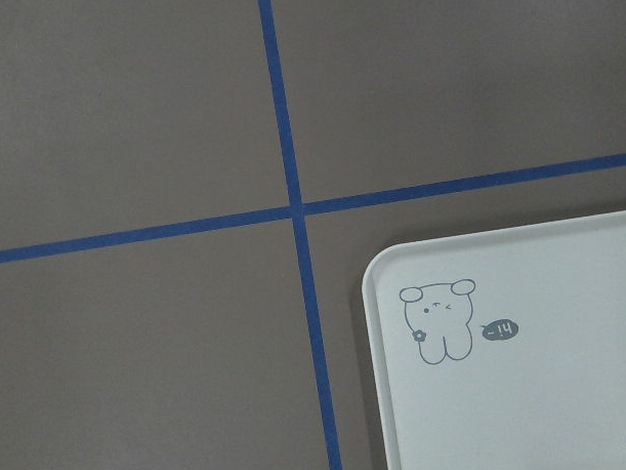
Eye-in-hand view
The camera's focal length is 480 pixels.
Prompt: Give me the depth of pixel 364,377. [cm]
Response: Around 37.7 cm.

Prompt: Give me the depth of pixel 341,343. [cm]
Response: Around 37.9 cm.

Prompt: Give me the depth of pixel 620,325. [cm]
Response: Around 36.9 cm.

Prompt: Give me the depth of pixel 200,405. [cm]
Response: Around 38.2 cm.

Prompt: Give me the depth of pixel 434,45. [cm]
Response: Around 38.1 cm.

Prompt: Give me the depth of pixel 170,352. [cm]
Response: Around 38.4 cm.

